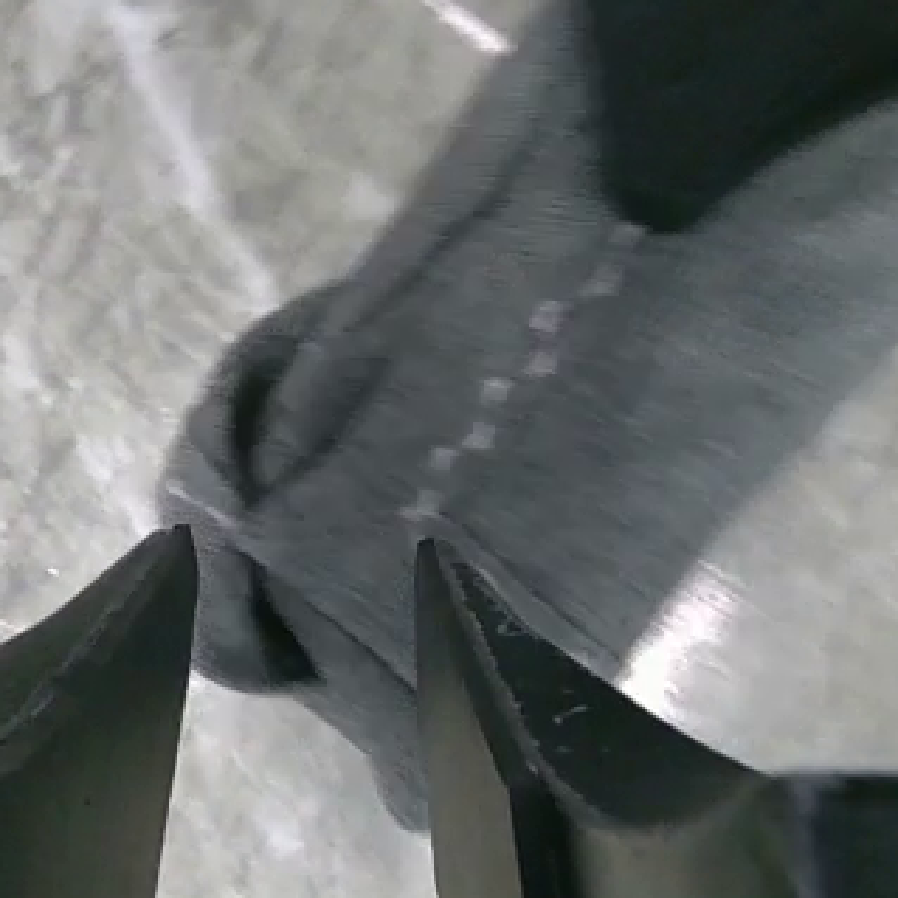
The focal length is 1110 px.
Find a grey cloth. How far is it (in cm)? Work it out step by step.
Location: (553, 387)
Edges: (479, 98), (828, 412)
Apparent size = sqrt((828 - 479)^2 + (412 - 98)^2) = 469 px
Actual size ≈ 8.6 cm
Distance = focal length * actual size / apparent size = 1110 * 8.6 / 469 = 20.4 cm
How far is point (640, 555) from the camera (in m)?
0.193
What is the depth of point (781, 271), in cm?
19.0
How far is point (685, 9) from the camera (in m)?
0.152
